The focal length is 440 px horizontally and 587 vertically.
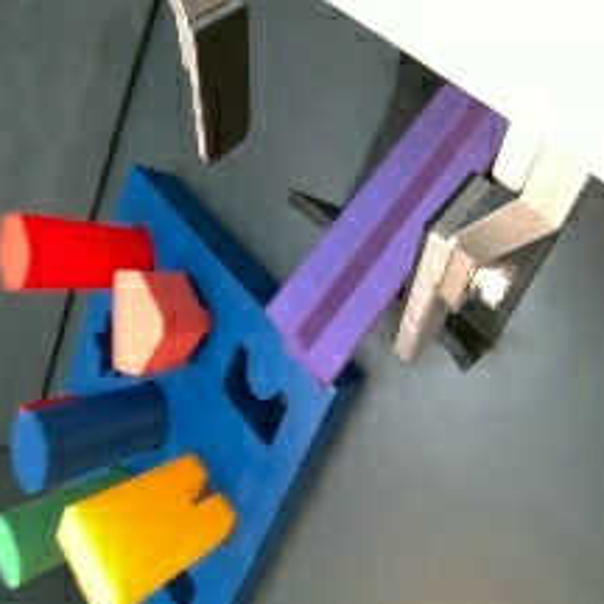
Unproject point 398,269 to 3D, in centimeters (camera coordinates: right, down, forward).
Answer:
(4.6, -1.2, 21.4)

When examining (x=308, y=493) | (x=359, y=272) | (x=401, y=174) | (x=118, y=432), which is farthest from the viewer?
(x=308, y=493)

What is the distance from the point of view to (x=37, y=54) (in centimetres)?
39.7

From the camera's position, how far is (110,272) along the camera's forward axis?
1.039ft

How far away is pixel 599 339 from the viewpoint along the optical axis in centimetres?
24.6

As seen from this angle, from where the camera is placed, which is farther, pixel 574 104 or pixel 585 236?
pixel 585 236

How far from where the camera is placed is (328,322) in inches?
8.15

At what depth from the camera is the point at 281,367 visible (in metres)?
0.290

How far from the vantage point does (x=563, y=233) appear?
0.254 meters

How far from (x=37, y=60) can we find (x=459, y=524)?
46.2cm

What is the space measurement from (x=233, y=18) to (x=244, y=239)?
24.3 centimetres

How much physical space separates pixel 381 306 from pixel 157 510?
178 millimetres

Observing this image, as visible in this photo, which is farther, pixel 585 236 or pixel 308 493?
pixel 308 493

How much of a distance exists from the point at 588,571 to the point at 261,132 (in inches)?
12.16

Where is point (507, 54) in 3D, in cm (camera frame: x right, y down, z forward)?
(3.1, -2.8, 6.7)

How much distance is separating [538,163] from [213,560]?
307mm

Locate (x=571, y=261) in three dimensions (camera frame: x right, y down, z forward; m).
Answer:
(0.151, -0.017, 0.252)

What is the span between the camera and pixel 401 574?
0.991 feet

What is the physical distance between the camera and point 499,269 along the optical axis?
263mm

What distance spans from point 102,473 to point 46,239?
0.167 metres

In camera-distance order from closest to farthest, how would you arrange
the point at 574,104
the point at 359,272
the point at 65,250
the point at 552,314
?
the point at 574,104
the point at 359,272
the point at 552,314
the point at 65,250

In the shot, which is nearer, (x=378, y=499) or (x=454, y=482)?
(x=454, y=482)

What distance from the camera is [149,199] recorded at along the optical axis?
35.1 cm
